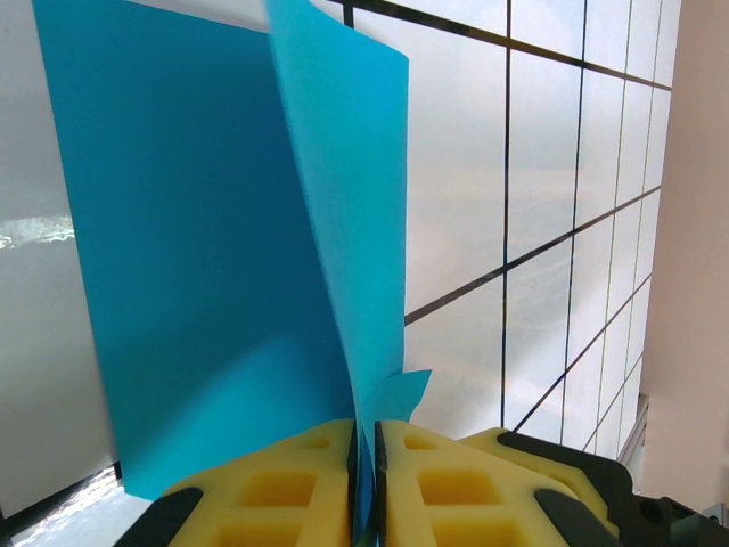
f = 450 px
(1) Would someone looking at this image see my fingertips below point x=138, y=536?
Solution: No.
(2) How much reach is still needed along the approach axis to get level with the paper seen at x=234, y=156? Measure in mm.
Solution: 33 millimeters in the pointing direction.
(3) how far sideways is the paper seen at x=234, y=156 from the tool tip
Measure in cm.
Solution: Roughly 3.0 centimeters to the left.
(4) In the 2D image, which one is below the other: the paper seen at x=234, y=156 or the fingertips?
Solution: In the 2D image, the fingertips are below the paper seen at x=234, y=156.
